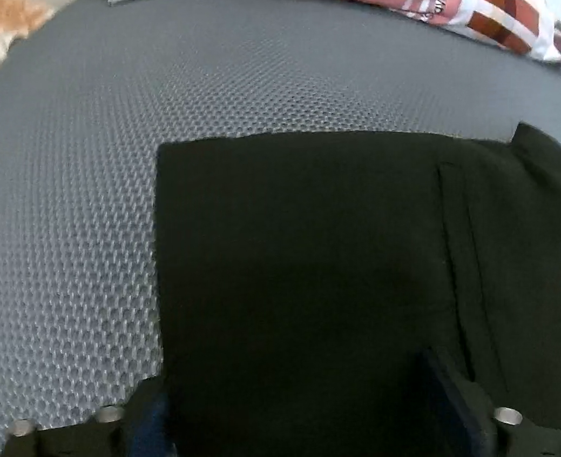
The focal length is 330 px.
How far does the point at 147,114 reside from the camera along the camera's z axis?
18.9 centimetres

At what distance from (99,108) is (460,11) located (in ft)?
1.461

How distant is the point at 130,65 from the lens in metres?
0.224

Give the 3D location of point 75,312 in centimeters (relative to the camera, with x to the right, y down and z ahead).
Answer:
(-8.8, 3.3, 11.8)

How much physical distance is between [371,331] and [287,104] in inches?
6.14

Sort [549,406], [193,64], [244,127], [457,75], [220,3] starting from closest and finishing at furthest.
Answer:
[549,406] < [244,127] < [193,64] < [457,75] < [220,3]

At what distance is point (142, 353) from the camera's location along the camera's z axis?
11.4 cm

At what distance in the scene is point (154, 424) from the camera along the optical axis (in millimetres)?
71

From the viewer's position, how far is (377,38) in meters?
0.298

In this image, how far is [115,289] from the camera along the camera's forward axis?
4.97 inches

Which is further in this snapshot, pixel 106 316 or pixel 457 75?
pixel 457 75

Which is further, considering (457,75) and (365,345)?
(457,75)

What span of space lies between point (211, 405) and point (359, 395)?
0.153 feet

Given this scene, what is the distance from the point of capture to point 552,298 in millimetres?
124

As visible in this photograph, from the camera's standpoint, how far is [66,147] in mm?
169

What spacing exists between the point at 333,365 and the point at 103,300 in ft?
0.314

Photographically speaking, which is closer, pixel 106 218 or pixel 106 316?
pixel 106 316

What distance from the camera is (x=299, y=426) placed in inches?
3.44

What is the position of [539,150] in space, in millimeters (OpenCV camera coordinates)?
(194, -65, 190)

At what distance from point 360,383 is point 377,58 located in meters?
0.277

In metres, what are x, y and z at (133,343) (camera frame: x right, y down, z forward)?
(-0.059, 0.043, 0.115)

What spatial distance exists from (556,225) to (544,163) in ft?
0.195

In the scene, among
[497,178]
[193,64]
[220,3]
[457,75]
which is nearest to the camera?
[497,178]
